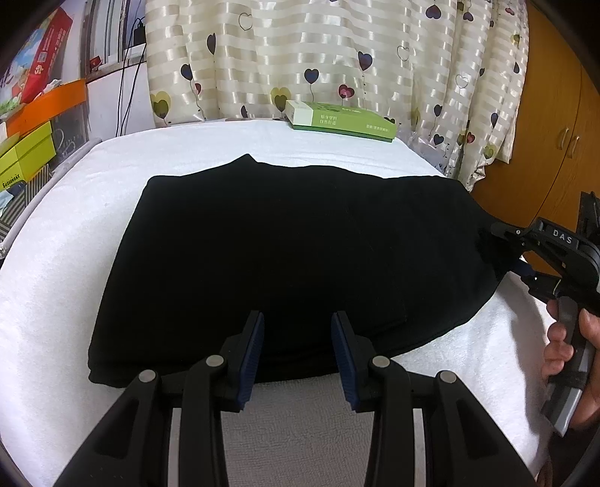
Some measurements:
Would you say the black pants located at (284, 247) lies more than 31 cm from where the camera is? no
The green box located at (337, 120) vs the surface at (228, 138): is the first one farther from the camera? yes
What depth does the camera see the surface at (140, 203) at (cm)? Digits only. 17.8
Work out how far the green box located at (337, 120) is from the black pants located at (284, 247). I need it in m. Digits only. 0.385
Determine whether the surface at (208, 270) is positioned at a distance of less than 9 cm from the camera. no
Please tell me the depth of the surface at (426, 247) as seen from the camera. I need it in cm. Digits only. 18.3
